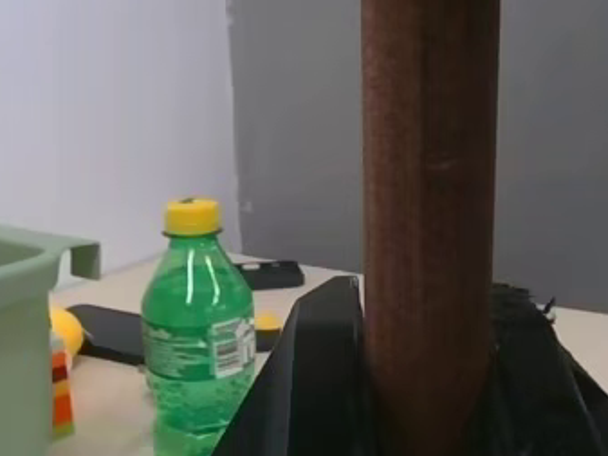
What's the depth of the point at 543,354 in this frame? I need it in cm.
7.1 centimetres

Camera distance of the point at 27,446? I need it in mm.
331 millimetres

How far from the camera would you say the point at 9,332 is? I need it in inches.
12.3 inches

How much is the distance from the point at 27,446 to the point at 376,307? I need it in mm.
310 millimetres

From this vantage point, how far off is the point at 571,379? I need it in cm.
6.7 centimetres

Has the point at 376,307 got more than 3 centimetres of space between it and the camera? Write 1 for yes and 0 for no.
1

